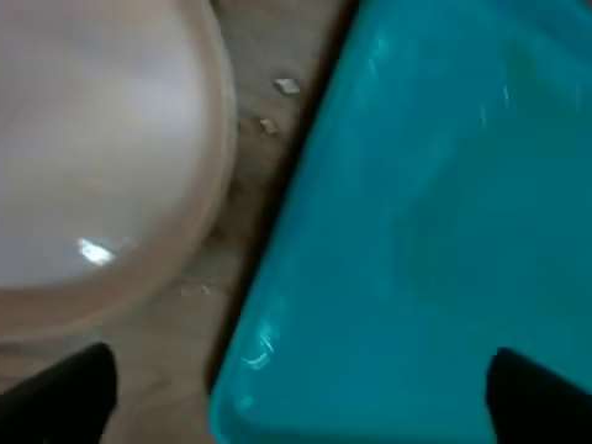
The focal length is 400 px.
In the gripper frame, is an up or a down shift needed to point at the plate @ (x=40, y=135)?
Up.

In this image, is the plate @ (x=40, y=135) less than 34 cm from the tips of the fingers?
Yes.

